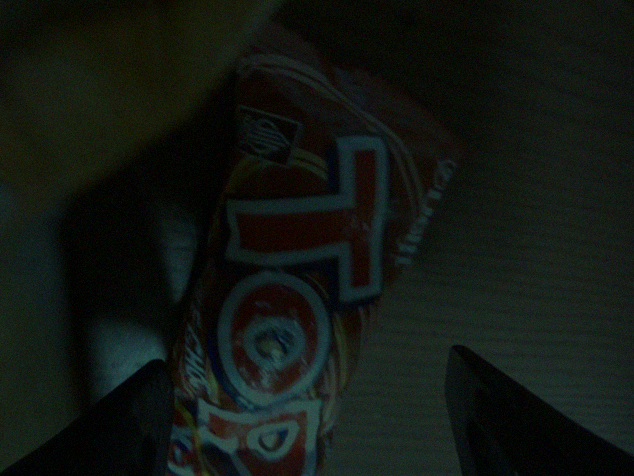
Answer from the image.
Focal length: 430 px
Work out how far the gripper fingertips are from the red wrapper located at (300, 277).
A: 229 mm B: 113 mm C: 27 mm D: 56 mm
C

